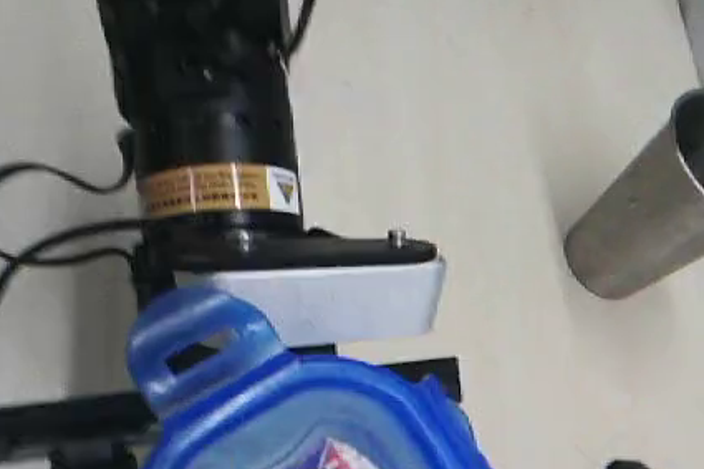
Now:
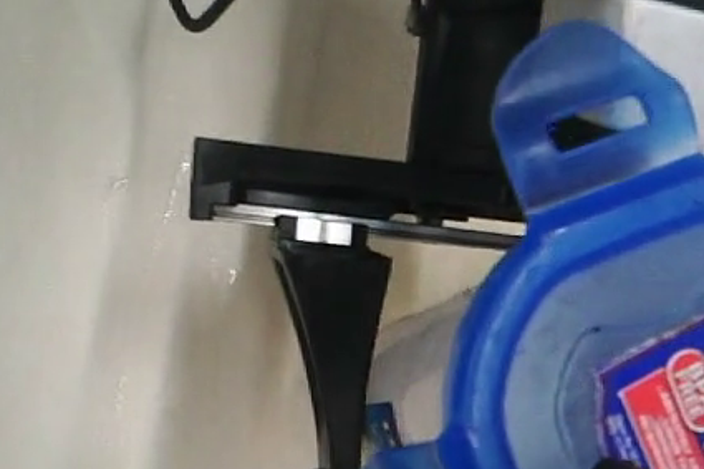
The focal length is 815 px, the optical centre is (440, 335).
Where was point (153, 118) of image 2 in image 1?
out of view
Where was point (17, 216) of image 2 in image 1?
out of view
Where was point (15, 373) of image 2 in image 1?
out of view
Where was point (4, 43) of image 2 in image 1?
out of view
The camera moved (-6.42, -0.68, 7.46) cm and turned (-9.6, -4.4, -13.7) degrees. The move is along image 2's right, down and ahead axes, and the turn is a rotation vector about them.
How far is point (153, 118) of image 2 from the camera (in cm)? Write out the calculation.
Same point in image 1: out of view, so can't triangulate
Depth by eye ≈ 28.1 cm
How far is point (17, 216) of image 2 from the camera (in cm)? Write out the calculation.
Same point in image 1: out of view, so can't triangulate
Depth by eye ≈ 25.9 cm
